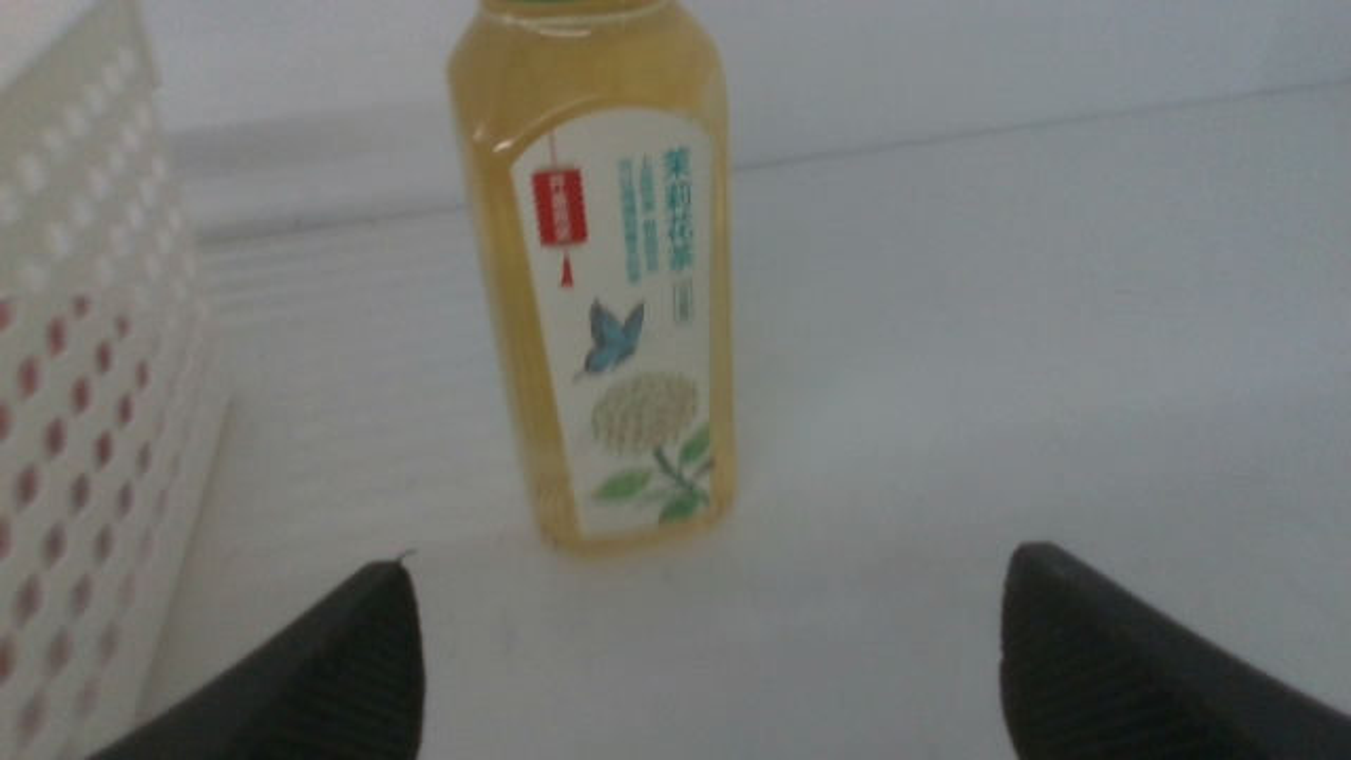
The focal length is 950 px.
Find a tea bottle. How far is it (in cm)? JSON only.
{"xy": [613, 296], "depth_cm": 21.5}
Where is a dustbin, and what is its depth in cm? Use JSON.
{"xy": [85, 317], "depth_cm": 24.0}
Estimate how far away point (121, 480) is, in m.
0.254
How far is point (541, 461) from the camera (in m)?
0.251
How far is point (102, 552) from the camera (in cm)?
24.0
